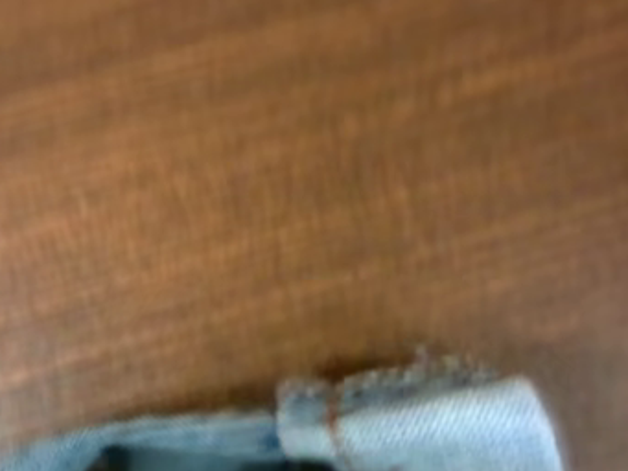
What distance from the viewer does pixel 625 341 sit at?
11.4cm

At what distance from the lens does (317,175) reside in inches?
4.74

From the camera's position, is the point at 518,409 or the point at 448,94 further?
the point at 448,94

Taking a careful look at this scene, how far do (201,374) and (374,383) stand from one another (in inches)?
1.25

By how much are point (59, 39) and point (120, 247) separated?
5.1 cm

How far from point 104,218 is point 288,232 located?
38 mm

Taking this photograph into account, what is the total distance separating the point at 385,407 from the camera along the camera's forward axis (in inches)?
4.03

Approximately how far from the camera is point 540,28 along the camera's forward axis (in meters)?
0.13

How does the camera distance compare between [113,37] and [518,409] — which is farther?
[113,37]

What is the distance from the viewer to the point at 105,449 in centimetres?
10.5

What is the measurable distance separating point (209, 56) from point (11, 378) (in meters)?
0.08

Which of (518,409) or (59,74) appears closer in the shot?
(518,409)

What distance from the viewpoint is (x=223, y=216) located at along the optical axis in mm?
118

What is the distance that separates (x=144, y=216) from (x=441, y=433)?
68 mm

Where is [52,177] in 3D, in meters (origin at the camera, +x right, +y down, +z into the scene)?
(-0.055, -0.012, 0.120)

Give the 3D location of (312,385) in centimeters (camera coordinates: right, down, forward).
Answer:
(-0.1, 2.8, 11.0)

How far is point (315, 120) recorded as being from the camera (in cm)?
12.3

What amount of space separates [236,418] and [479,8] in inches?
3.74

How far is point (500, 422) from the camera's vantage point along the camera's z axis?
102 millimetres

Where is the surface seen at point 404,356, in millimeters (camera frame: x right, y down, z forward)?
(16, 22, 112)

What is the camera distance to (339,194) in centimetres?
12.0
